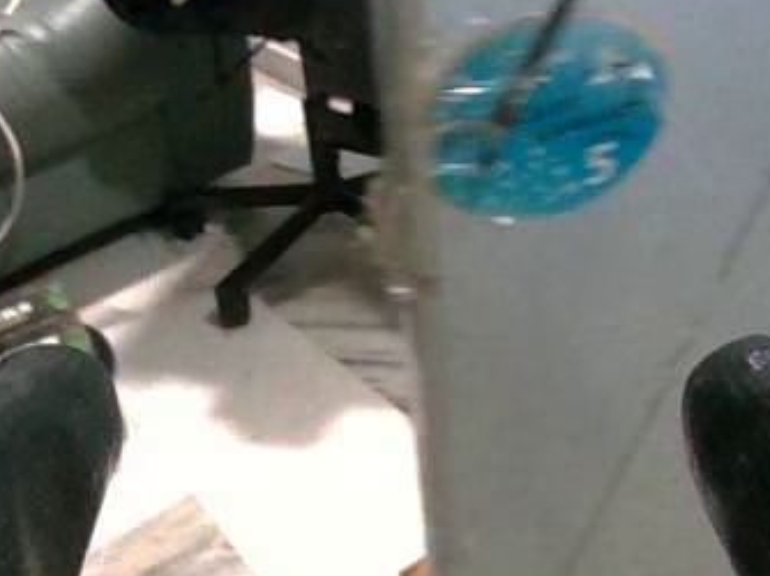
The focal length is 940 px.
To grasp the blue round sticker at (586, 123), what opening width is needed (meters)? approximately 0.075m
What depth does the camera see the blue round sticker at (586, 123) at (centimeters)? approximately 30.1cm
